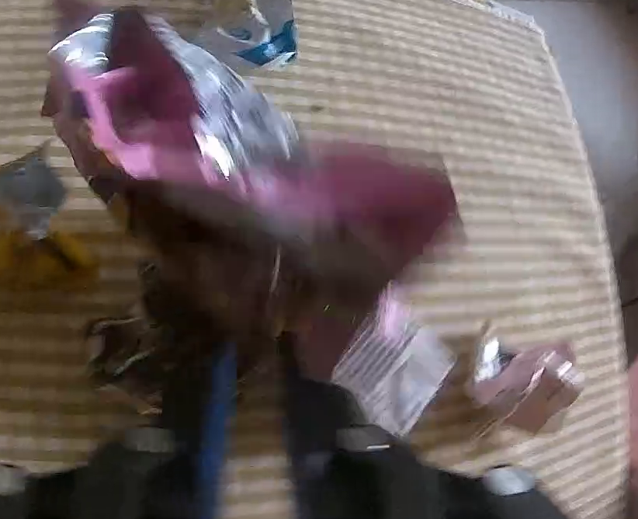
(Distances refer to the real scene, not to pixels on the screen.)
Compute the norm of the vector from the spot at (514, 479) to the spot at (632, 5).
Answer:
228.4 centimetres
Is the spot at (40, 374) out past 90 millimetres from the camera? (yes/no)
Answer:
Yes
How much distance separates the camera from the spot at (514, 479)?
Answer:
7.6 centimetres
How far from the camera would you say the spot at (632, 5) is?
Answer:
153.0 centimetres
